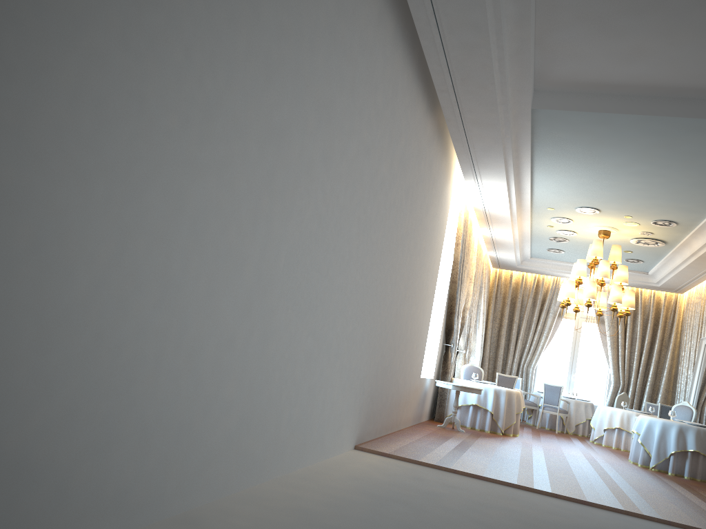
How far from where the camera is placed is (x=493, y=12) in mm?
5365

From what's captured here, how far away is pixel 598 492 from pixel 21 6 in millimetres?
6759

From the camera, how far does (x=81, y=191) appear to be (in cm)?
229

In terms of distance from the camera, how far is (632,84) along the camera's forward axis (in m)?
7.01

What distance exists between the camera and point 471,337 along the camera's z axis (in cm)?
1425

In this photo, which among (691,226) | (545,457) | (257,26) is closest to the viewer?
(257,26)

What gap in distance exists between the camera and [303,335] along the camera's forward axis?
4.68 m

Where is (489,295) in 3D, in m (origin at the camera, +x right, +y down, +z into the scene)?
(3.96, 0.89, 17.68)

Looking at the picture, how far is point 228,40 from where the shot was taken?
3110 millimetres

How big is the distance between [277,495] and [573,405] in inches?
490

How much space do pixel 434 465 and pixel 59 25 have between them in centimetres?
546

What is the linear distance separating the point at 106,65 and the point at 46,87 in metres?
0.31

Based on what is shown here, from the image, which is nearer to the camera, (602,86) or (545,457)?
(602,86)

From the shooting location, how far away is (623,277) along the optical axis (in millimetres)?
11786

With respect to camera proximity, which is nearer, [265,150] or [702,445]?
[265,150]

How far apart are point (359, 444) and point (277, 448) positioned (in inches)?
94.1

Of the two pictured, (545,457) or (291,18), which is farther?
(545,457)

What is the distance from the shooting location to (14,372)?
212 centimetres

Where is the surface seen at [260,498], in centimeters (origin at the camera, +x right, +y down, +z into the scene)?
(-59, 150, 391)

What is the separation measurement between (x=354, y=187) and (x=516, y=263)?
38.8ft

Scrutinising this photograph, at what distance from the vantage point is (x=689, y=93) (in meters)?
6.97

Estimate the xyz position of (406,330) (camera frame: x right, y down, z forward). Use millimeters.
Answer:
(728, 907, 8333)

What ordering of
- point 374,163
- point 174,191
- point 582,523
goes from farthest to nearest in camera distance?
1. point 374,163
2. point 582,523
3. point 174,191
